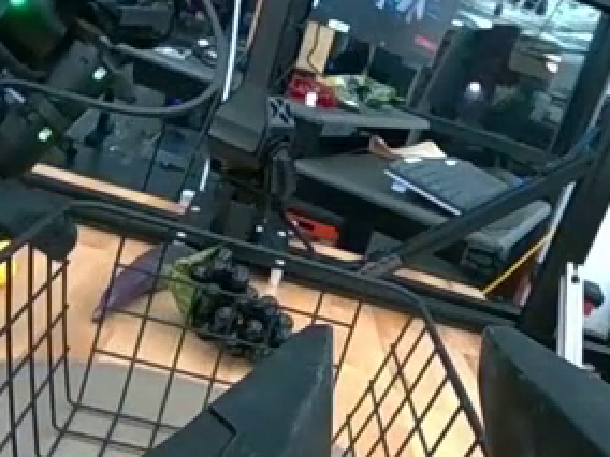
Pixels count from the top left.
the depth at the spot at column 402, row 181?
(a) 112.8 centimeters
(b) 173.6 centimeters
a
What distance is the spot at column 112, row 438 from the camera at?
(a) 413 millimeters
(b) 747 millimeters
a
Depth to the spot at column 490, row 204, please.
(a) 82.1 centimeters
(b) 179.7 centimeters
a
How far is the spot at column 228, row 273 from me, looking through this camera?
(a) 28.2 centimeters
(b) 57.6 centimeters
b
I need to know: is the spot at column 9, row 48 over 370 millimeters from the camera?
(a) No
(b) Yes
b
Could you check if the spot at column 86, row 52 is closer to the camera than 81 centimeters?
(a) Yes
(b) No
a
